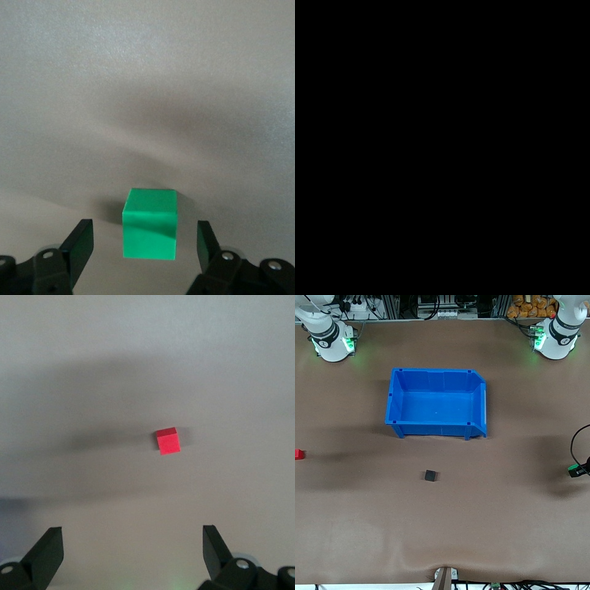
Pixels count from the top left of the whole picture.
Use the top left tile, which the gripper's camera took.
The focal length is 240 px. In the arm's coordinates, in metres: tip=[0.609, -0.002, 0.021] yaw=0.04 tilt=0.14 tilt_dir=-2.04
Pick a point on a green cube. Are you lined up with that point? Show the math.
Green cube: pixel (150, 222)
Spot straight below the gripper: (144, 240)
Offset right in the image ≈ 0.007 m
Offset up in the image ≈ 0.025 m
Image right, in the arm's axes = (cos(yaw), sin(yaw)) = (cos(0.04), sin(0.04)) = (0.999, 0.040)
Image up, in the arm's axes = (-sin(yaw), cos(yaw)) = (-0.040, 0.999)
Move = offset right × image right + offset up × image up = 0.007 × (0.999, 0.040) + 0.025 × (-0.040, 0.999) = (0.006, 0.025) m
Target = tip + move = (0.609, -0.002) + (0.006, 0.025) = (0.615, 0.023) m
Distance to move = √(0.006² + 0.025²) = 0.026 m
Lined up (within 0.02 m)? 0.026 ≥ 0.02, so no
